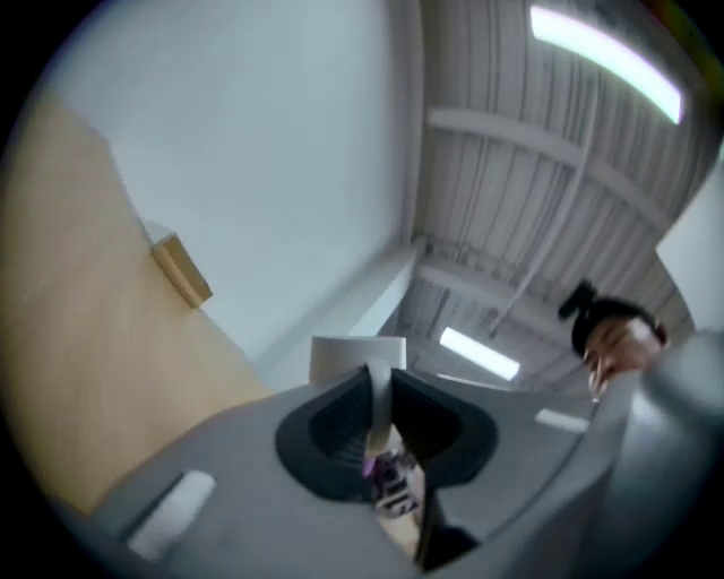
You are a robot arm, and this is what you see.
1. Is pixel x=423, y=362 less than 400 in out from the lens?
Yes
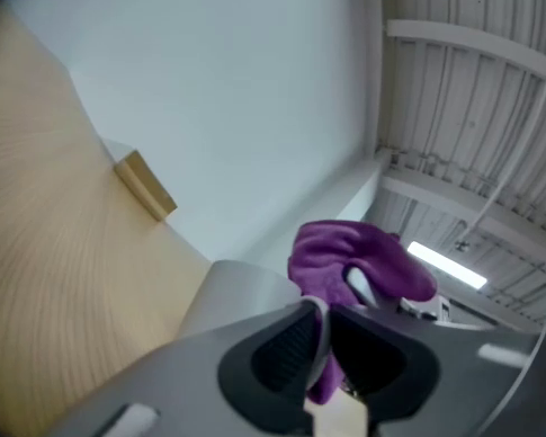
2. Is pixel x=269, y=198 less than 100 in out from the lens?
Yes
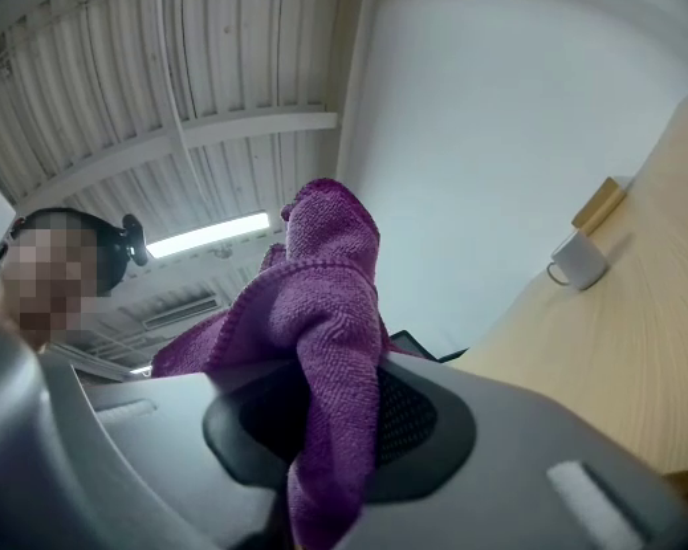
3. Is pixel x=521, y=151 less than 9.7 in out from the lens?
No
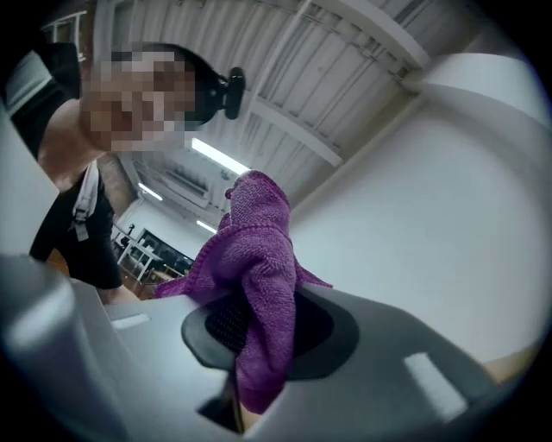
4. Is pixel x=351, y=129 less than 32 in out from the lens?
No
